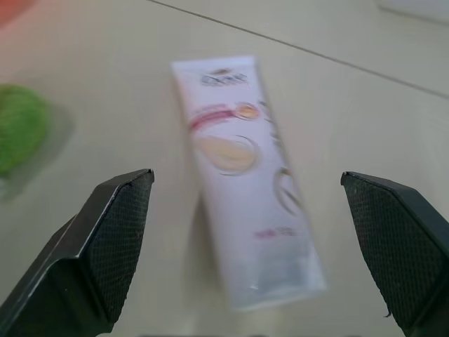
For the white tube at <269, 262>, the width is 45 millimeters.
